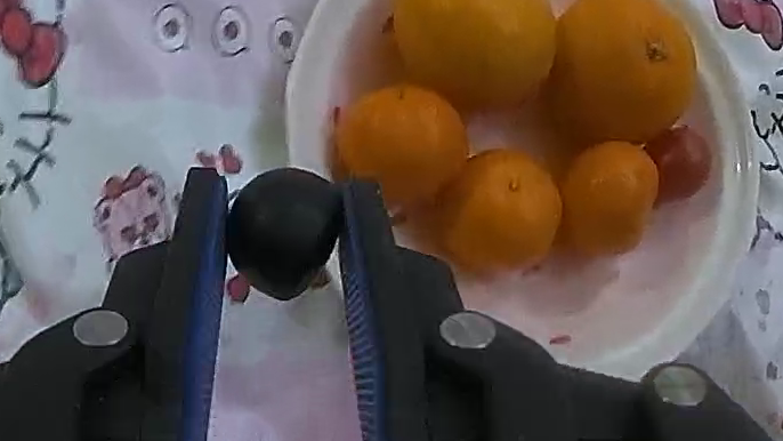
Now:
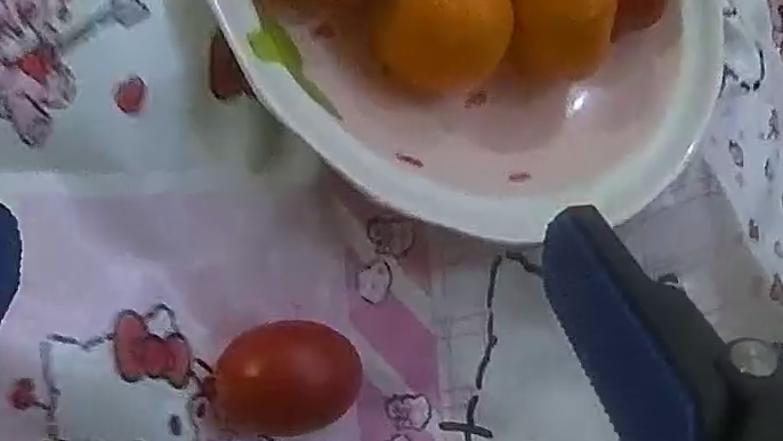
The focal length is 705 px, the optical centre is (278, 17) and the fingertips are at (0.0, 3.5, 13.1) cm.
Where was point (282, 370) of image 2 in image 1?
out of view
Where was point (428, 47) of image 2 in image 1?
[487, 238]
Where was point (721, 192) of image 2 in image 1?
[744, 338]
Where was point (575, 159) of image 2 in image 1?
[611, 323]
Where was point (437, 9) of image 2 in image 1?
[496, 209]
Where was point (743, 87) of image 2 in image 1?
[777, 238]
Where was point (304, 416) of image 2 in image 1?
out of view
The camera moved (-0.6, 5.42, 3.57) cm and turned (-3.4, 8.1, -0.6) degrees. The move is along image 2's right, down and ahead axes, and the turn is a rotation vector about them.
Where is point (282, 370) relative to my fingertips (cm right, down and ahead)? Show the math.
Match in image 1: out of view, so can't triangulate
Depth by eye ≈ 15.9 cm
Right of the camera ≈ 0.1 cm
Down from the camera ≈ 8.7 cm
From the fingertips = (right, down, depth) − fingertips = (0.1, 8.7, 15.9) − (0.0, 3.5, 13.1) = (0.1, 5.2, 2.8) cm
If I closed now, would that point be between the fingertips? no
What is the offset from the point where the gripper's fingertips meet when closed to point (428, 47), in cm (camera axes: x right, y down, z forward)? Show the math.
Match in image 1: (487, 238)
Lens distortion: too large to triangulate
Depth by eye ≈ 19.8 cm
Right of the camera = (x − centre x) × depth ÷ focal length = (428 − 278) × 19.8 ÷ 705 = 4.2 cm
Down from the camera = (y − centre y) × depth ÷ focal length = (47 − 17) × 19.8 ÷ 705 = 0.8 cm
From the fingertips = (right, down, depth) − fingertips = (4.2, 0.8, 19.8) − (0.0, 3.5, 13.1) = (4.2, -2.7, 6.7) cm
If I closed now, would that point be between the fingertips? no
